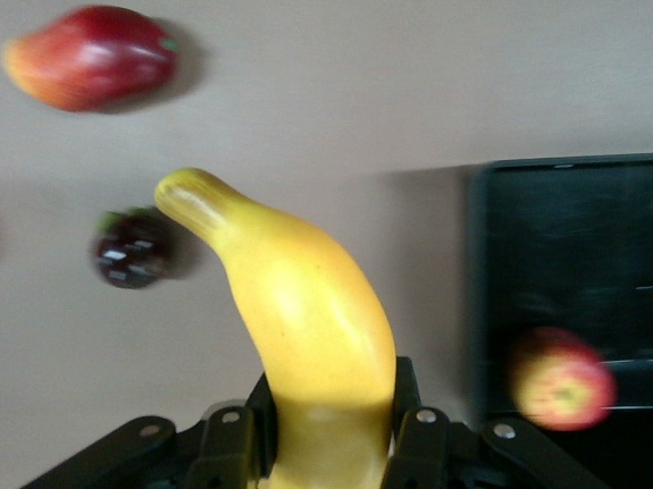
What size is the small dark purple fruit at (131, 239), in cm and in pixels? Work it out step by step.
Physical span ≈ 6.1 cm
Opposite edges: (130, 210), (134, 288)
Span in pixels = √((134 - 130)² + (288 - 210)²) = 78 px
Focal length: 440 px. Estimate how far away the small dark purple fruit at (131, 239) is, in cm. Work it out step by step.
Depth = focal length × physical span / span in pixels = 440 × 6.1 / 78 = 34.4 cm
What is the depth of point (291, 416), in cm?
12.8
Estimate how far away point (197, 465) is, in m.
0.091
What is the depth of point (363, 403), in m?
0.125
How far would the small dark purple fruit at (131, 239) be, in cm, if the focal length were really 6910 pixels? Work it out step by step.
Depth = focal length × physical span / span in pixels = 6910 × 6.1 / 78 = 540.4 cm
